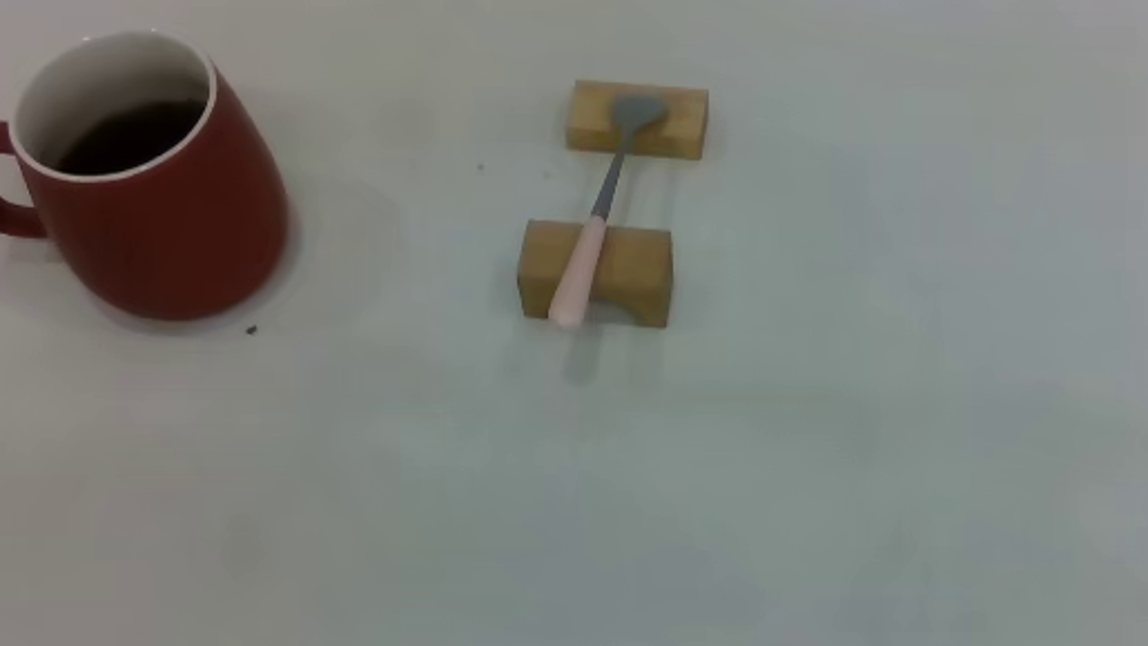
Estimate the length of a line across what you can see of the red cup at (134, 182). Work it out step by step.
Real size ~ 10.3 cm
Opposite edges: (74, 274), (212, 64)
Size in pixels = sqrt((212 - 74)**2 + (274 - 64)**2) = 251 px
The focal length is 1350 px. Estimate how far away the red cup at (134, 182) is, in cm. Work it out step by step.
Distance from the camera = focal length * real size / size in pixels = 1350 * 10.3 / 251 = 55.4 cm
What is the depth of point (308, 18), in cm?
65.4
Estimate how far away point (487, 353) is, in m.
0.563
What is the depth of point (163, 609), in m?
0.509
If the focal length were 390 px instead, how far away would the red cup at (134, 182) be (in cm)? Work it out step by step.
Distance from the camera = focal length * real size / size in pixels = 390 * 10.3 / 251 = 16.0 cm
